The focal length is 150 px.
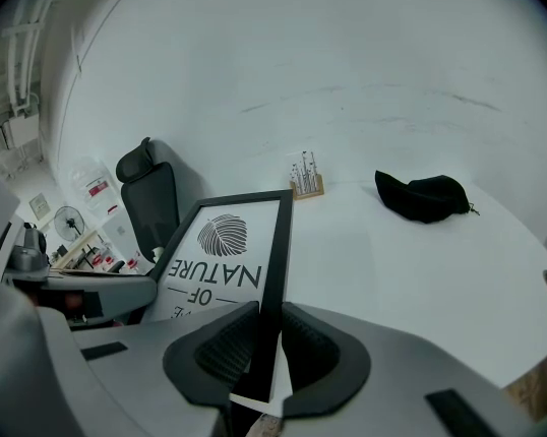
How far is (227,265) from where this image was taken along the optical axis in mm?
140

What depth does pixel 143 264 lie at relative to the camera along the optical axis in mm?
891

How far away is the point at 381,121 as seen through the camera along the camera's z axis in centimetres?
39.5

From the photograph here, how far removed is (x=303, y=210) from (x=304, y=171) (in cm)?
13.9

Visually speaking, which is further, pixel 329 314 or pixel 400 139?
pixel 400 139

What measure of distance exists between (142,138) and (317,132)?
2.912ft

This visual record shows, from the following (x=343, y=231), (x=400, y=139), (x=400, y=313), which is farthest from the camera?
(x=400, y=139)

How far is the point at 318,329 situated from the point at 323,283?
0.182m

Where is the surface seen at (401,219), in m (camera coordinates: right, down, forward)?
(0.305, -0.002, 0.310)

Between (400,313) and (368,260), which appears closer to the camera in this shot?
(400,313)

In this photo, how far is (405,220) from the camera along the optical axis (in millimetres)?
303

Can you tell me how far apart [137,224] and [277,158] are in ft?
2.918

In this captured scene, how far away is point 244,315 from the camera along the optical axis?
0.084 m

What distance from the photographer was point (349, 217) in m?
0.361

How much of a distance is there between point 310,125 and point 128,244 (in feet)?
4.893

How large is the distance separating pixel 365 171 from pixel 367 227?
0.925ft

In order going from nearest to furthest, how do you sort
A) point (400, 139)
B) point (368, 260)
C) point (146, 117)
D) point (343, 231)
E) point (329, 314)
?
1. point (329, 314)
2. point (368, 260)
3. point (343, 231)
4. point (400, 139)
5. point (146, 117)

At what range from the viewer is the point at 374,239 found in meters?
0.281

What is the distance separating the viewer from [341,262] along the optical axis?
0.256 m

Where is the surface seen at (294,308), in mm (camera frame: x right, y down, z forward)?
(14, 60, 93)

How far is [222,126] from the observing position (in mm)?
538

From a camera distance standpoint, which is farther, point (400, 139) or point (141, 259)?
point (141, 259)

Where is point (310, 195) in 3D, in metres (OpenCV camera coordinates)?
(0.122, -0.076, 0.497)
